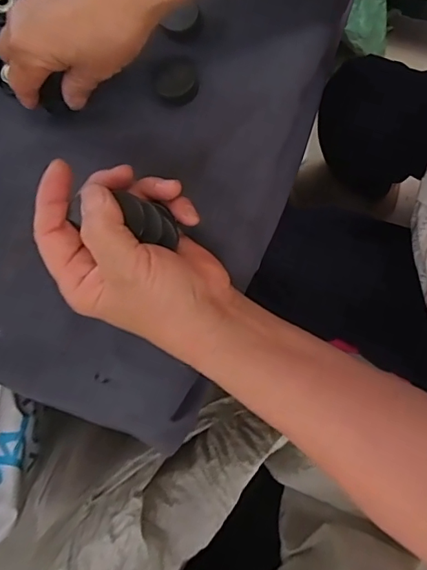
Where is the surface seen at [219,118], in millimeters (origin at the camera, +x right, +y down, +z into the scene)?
(5, -128, 339)

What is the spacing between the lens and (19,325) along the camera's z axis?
352 millimetres

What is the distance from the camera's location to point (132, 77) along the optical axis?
353 mm

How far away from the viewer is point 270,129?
0.333 metres

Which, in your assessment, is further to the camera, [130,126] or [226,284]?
[130,126]

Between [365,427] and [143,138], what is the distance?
24.5 centimetres

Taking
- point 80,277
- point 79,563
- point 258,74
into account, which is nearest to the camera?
point 80,277

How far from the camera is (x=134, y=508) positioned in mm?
471

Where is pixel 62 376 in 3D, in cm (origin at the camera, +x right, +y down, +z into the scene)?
(-9.0, 5.0, 33.9)

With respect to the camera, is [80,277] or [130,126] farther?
[130,126]

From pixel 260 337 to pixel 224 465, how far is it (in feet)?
0.717

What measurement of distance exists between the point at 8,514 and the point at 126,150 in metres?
0.387

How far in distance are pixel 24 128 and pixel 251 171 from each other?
7.00 inches

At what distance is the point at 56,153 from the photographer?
0.362 m

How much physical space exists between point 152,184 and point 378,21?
0.670m

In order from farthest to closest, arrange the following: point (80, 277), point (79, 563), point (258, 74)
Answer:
point (79, 563) > point (258, 74) > point (80, 277)

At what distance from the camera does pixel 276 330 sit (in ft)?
0.987

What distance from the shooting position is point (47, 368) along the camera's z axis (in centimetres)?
34.3

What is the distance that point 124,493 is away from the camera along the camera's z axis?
1.595ft

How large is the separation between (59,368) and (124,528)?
0.189 m

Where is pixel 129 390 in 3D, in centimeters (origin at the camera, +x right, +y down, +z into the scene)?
(-4.8, 5.8, 33.2)

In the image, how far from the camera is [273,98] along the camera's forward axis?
1.095 feet

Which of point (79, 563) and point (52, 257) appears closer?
point (52, 257)
